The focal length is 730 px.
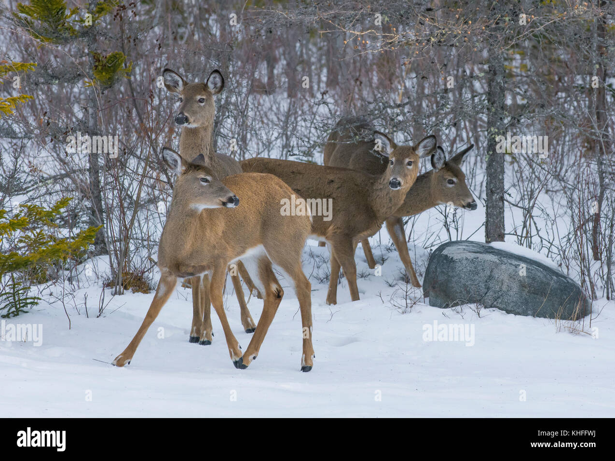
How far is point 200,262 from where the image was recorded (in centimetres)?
627

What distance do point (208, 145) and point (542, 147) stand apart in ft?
21.8

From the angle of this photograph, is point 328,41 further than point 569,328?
Yes

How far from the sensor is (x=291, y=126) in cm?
1659

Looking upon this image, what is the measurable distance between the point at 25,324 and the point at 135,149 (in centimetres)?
348

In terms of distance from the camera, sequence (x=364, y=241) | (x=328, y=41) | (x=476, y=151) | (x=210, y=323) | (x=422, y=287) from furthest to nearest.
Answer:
(x=328, y=41), (x=476, y=151), (x=364, y=241), (x=422, y=287), (x=210, y=323)

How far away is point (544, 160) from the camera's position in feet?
38.8

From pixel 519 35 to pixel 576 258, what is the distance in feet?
9.59

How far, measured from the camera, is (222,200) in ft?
19.9

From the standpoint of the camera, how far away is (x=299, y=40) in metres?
13.9

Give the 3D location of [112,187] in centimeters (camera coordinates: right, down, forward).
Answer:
(-243, -54, 911)

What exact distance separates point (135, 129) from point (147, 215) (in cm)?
117

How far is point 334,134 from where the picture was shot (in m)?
11.8

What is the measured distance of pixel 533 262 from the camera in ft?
27.6

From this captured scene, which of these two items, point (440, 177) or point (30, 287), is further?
point (440, 177)

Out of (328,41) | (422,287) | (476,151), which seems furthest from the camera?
(328,41)

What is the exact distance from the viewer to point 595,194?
9577 mm

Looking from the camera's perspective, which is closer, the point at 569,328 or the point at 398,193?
the point at 569,328

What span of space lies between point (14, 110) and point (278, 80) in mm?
6442

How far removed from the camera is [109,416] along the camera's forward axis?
4.43m

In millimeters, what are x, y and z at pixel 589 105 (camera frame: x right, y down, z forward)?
(5284, -2348, 13735)

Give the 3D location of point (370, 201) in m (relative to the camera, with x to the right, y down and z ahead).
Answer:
(0.84, -0.39, 9.68)

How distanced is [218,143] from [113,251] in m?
4.19
